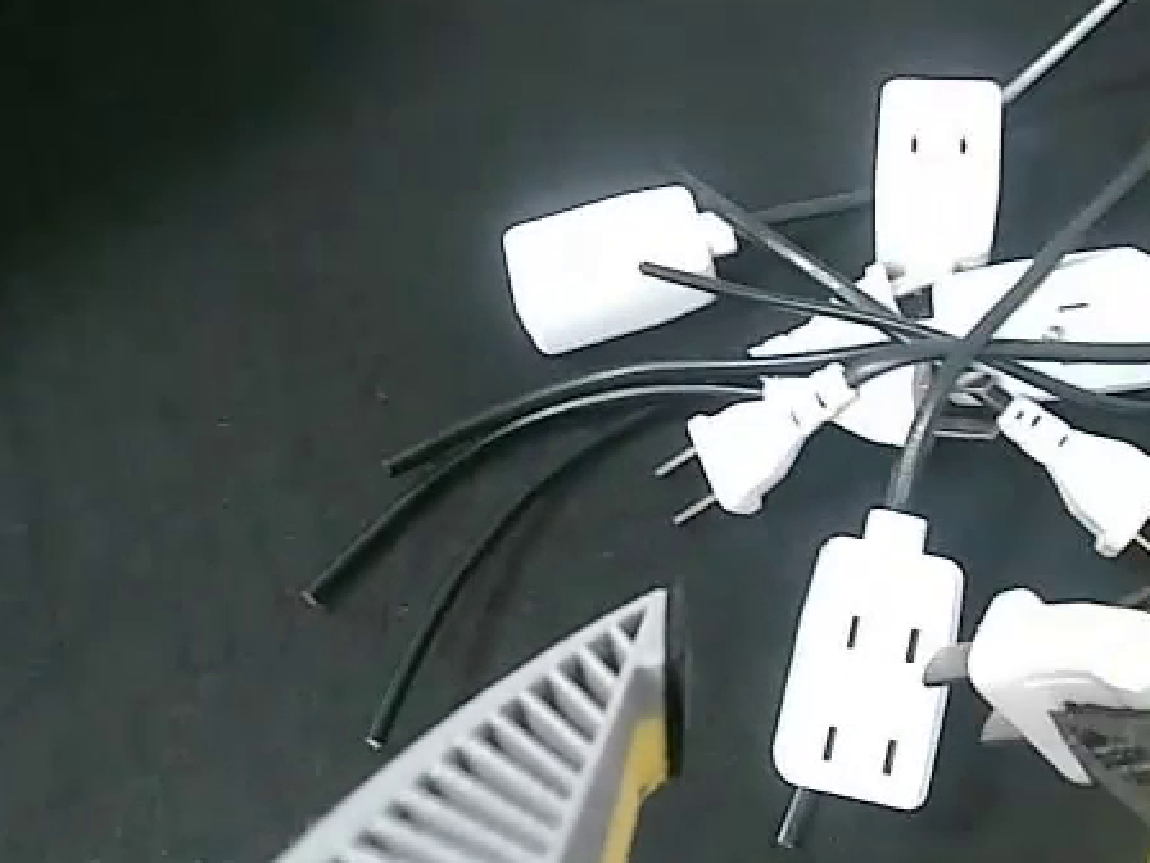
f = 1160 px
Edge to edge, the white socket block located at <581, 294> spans 33 mm.
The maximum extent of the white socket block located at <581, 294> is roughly 56 mm.
